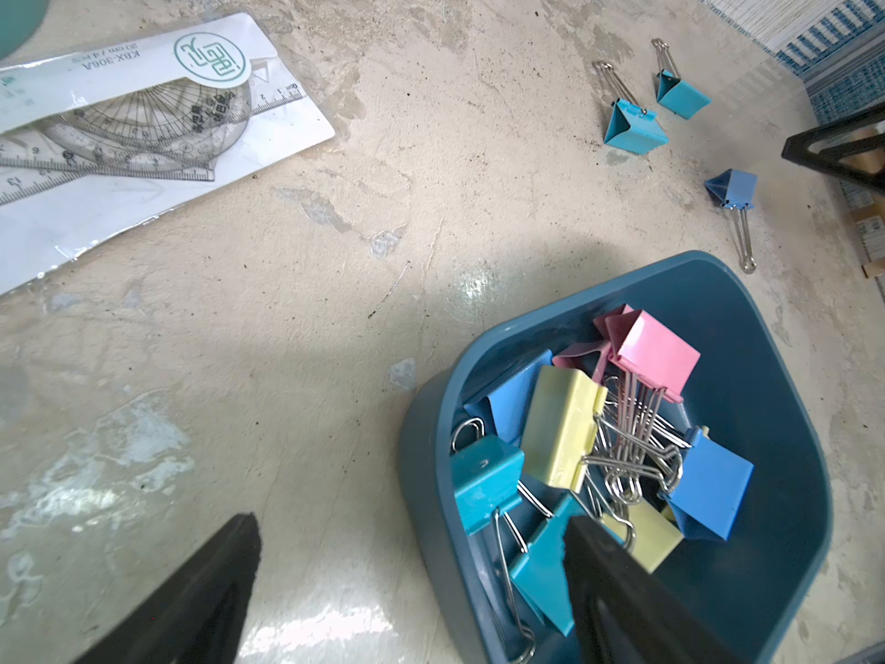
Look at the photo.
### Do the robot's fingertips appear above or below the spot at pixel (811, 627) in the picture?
above

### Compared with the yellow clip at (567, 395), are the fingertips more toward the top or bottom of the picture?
bottom

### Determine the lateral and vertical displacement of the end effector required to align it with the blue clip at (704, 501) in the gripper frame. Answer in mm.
right 156 mm, then down 86 mm

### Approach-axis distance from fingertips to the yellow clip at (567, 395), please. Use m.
0.081 m

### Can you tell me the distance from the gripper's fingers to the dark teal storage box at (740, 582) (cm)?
19.9 cm

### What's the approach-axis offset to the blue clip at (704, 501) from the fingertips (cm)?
7.8 cm

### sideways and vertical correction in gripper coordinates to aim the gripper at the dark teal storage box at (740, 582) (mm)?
right 161 mm, then down 105 mm

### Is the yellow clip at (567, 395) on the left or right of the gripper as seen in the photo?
right

